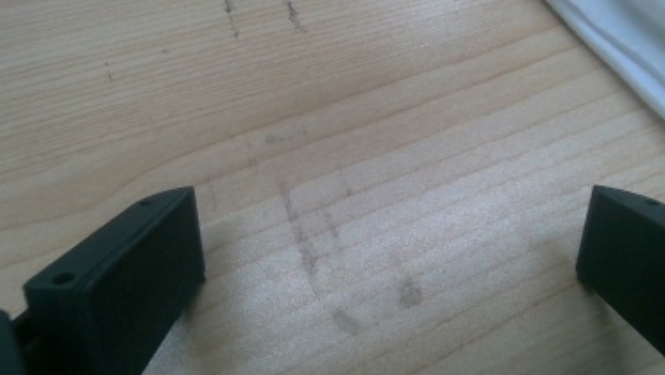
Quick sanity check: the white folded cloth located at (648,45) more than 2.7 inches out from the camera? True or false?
true
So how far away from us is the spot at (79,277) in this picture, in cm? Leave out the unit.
5.6
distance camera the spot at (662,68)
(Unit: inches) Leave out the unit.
4.6
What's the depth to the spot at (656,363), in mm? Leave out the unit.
83
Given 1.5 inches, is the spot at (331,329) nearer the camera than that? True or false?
false
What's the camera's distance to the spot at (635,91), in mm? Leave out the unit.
119
